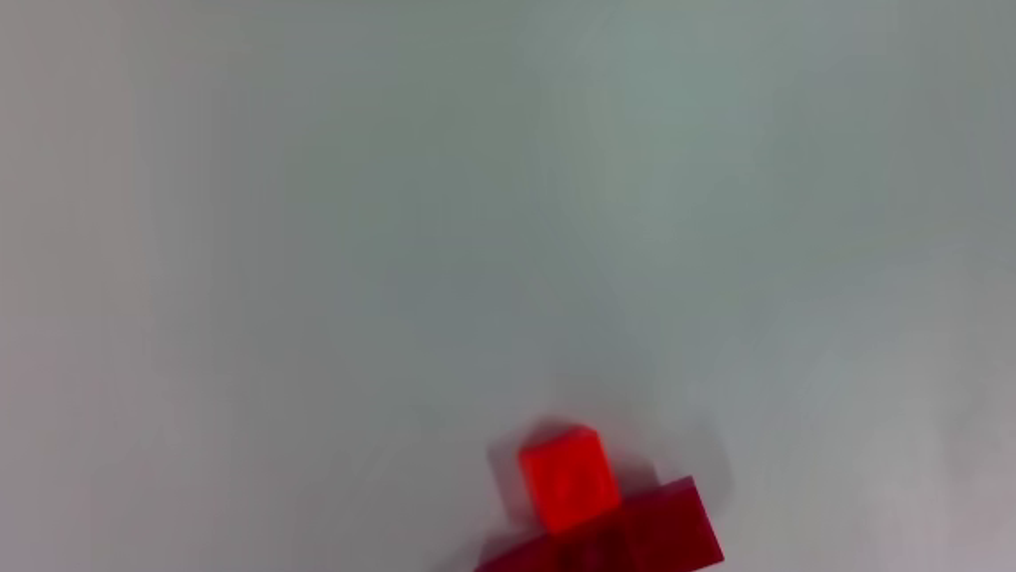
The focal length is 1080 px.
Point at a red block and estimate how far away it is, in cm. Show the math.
Position in the image: (572, 485)
Opposite edges: (554, 440), (585, 519)
Size in the image = sqrt((585 - 554)**2 + (519 - 440)**2) = 85 px
Actual size ~ 1.6 cm
Depth = focal length * actual size / size in the image = 1080 * 1.6 / 85 = 20.3 cm
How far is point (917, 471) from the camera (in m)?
0.235
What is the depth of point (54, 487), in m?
0.200
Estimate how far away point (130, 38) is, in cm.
21.0
